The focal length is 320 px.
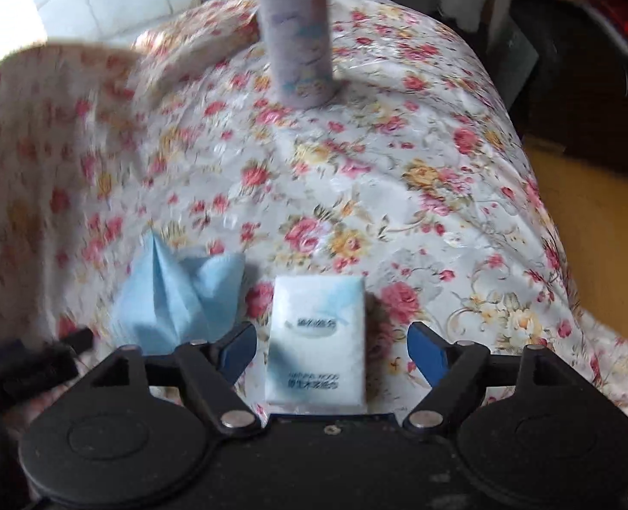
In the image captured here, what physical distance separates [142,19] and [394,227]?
130.3 centimetres

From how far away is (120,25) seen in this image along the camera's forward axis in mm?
852

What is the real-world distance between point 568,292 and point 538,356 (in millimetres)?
198

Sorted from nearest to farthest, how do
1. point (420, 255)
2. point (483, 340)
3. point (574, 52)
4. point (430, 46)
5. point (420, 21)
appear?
point (483, 340), point (420, 255), point (430, 46), point (420, 21), point (574, 52)

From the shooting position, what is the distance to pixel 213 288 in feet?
0.606

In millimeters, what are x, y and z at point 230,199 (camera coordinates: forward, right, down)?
(262, -71, -46)

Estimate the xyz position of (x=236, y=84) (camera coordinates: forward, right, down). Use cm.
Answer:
(34.8, -9.9, -20.9)

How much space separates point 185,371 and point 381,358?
0.140m

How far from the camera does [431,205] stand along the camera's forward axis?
0.227 meters

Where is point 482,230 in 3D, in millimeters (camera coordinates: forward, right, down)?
(217, 126, -19)

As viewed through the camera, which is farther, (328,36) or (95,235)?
(95,235)

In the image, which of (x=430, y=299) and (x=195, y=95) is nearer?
(x=430, y=299)

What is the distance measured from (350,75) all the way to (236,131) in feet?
0.477

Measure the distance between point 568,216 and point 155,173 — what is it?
0.881 metres

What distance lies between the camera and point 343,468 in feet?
0.147

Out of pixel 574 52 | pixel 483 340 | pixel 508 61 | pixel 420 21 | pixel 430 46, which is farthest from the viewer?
pixel 508 61

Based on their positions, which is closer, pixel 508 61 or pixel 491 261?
pixel 491 261

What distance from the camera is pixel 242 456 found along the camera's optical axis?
0.047 m

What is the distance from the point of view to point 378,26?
15.30 inches

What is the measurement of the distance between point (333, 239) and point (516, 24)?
0.892m

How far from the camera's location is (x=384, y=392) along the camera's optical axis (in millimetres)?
179

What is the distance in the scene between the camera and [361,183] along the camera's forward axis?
24.5 centimetres

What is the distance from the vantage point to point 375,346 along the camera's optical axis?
7.58 inches
